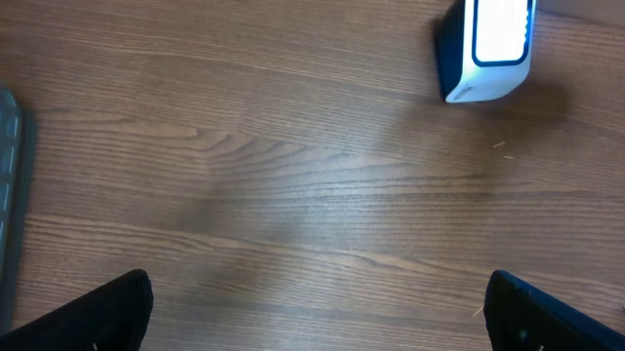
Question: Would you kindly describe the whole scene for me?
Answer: The view looks down on a brown wood-grain surface that is mostly clear. A boxy white and dark blue object stands near the top right, and part of a greyish object with a rounded corner shows at the left edge. Two black gripper fingers reach in from the bottom corners.

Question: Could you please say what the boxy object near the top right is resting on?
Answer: It is resting on a brown wood-grain surface.

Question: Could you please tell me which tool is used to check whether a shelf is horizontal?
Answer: A spirit level.

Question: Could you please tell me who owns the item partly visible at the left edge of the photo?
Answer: I'm afraid the photo can't show who owns that item.

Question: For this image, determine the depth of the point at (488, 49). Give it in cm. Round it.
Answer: 36

